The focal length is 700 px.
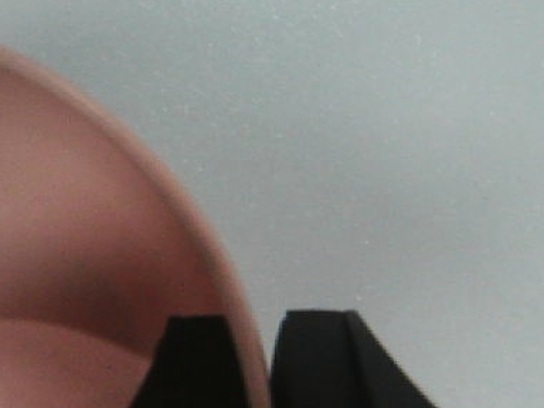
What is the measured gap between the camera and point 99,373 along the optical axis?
0.158 m

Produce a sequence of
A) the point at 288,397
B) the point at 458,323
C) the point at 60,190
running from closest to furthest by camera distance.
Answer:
the point at 288,397 → the point at 60,190 → the point at 458,323

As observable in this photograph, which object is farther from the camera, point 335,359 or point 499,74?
point 499,74

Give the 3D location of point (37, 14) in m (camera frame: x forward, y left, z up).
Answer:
(0.266, 0.091, 0.073)

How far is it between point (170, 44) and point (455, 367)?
153 mm

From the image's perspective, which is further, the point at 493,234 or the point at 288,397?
the point at 493,234

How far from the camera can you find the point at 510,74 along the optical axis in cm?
25.3

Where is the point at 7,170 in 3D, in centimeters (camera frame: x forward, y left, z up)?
(14.3, 5.5, 0.7)

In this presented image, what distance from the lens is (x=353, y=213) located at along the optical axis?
9.65 inches

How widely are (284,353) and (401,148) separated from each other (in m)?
0.152

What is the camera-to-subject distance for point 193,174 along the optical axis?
0.819 ft

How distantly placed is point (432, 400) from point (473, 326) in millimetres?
28

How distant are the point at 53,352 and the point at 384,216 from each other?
0.127m

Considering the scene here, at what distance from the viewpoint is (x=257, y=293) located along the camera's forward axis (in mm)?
240

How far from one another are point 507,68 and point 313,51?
0.229 feet

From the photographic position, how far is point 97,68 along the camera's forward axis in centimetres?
26.0

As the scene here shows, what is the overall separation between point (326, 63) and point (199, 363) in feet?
0.563

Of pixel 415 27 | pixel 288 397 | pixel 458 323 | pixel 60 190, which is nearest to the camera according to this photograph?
pixel 288 397

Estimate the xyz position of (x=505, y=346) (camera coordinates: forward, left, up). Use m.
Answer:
(0.236, -0.077, -0.047)

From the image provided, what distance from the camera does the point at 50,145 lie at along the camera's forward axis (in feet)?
0.461

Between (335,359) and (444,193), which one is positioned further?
(444,193)

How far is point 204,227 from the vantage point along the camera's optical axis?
0.237 meters

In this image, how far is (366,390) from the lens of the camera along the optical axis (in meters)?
0.100
